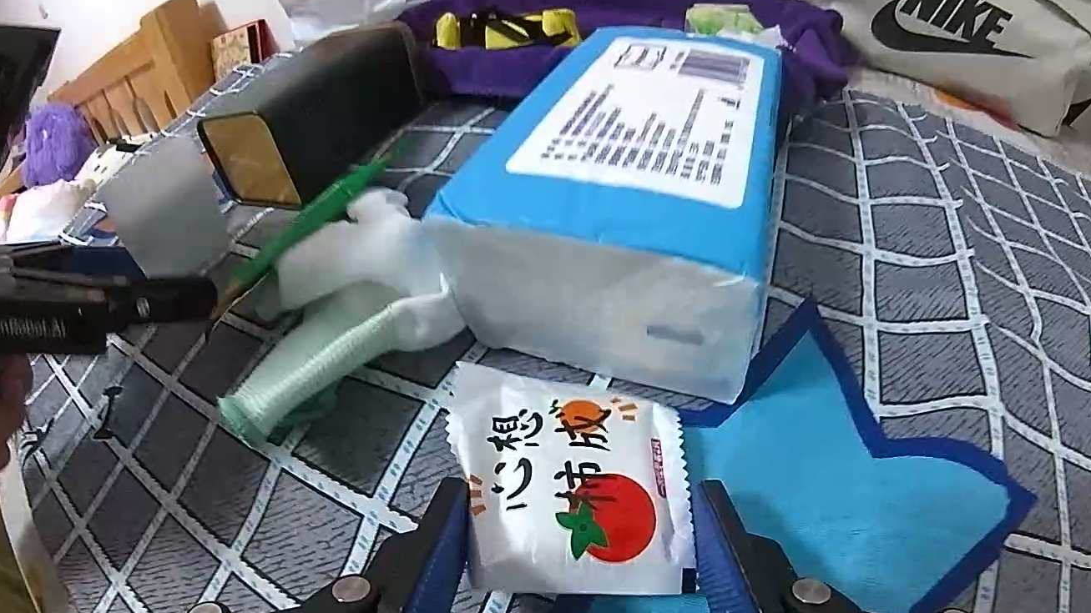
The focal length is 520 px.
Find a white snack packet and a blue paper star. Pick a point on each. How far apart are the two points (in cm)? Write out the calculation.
White snack packet: pixel (579, 483), depth ≈ 11.9 cm
Blue paper star: pixel (899, 524), depth ≈ 11.2 cm
Offset across the image ≈ 8.5 cm
Depth offset = 11.9 - 11.2 = 0.7 cm
Straight-line distance = √(offset across the image² + depth offset²) = √(8.5² + 0.7²) = 8.5 cm
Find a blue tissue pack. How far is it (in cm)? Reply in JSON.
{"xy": [607, 234], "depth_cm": 11.5}
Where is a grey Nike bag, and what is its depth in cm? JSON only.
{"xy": [946, 5], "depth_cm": 24.5}
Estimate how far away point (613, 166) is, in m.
0.129
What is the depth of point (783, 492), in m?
0.128
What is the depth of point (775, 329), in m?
0.164
